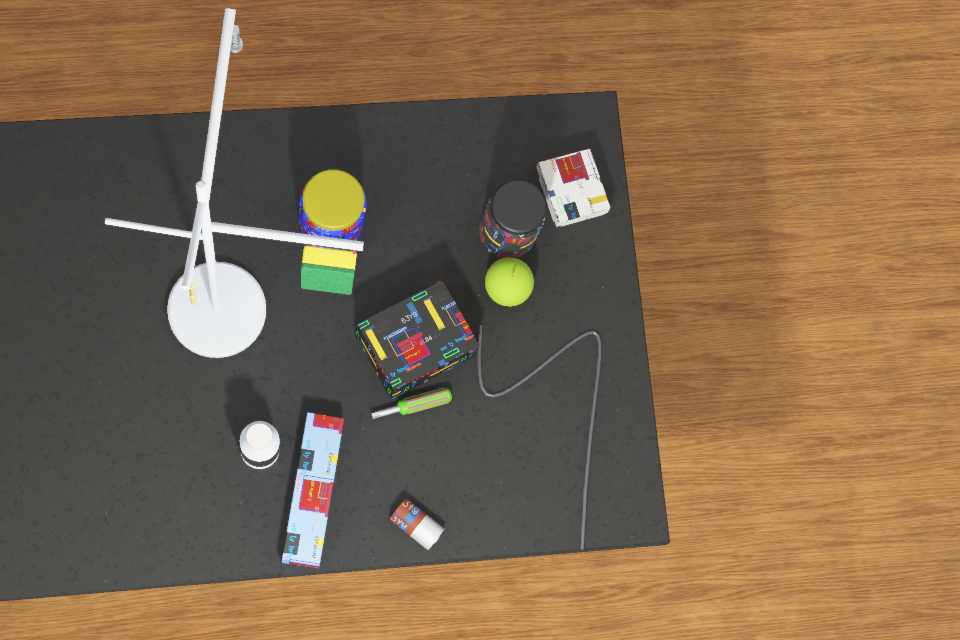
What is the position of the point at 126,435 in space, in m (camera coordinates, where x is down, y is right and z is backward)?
(0.142, -0.434, -2.205)

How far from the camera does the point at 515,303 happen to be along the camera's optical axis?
2.264 metres

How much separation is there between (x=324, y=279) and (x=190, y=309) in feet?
1.126

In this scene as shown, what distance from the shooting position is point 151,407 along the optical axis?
7.271ft

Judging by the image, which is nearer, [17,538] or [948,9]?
[17,538]

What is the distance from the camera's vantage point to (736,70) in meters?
3.066

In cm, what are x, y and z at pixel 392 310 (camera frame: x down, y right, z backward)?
(-1.2, -10.8, -221.4)

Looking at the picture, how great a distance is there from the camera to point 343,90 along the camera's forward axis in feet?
9.776

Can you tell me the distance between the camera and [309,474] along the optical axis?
7.155 ft

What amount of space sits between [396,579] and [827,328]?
825 mm

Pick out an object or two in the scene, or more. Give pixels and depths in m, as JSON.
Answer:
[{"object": "screwdriver", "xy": [417, 403], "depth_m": 2.235}, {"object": "sponge", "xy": [328, 269], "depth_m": 1.920}]

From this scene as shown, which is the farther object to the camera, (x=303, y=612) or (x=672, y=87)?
(x=672, y=87)

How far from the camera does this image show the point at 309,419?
2.197m

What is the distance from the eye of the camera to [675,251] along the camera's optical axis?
2.977m

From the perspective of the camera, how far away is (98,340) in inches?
87.75

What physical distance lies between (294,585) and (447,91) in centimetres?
85.5

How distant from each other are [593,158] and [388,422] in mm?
435

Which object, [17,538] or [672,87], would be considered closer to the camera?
[17,538]
